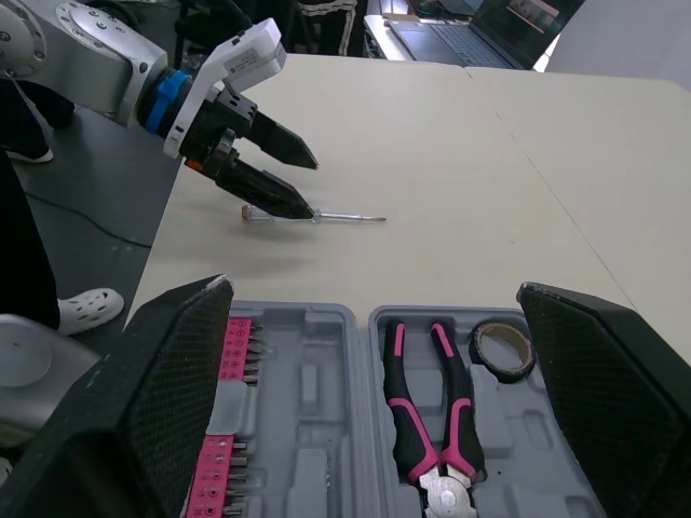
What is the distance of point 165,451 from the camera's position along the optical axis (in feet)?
0.21

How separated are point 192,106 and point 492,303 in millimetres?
260

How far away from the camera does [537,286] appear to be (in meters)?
0.10

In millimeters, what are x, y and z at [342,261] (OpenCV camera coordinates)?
(-2, 0, 342)

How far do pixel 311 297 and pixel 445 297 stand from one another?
102 millimetres

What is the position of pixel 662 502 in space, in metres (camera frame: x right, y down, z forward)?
(0.046, 0.035, 0.061)

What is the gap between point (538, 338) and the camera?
96 mm

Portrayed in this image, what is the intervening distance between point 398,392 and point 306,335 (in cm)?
7.1

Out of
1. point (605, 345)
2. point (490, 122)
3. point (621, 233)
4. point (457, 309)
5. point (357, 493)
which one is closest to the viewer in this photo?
point (605, 345)

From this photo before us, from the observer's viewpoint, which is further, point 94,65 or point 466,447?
point 94,65

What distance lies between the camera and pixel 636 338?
0.07 m

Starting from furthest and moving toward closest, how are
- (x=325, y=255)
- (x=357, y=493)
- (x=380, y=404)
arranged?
1. (x=325, y=255)
2. (x=380, y=404)
3. (x=357, y=493)

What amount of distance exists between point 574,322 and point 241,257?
285 mm

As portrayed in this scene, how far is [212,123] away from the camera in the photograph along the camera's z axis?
0.979ft

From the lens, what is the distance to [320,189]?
407 millimetres

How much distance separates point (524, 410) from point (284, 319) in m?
0.16

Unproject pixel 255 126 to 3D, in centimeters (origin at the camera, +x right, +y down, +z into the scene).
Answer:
(-7.5, -11.3, 35.1)

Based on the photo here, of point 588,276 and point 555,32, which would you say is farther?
point 555,32

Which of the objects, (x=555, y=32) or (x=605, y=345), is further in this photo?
(x=555, y=32)

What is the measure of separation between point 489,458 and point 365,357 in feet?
0.29

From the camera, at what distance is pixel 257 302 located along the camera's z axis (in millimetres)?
281

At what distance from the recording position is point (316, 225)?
1.215 ft

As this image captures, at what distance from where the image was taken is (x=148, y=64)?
11.15 inches
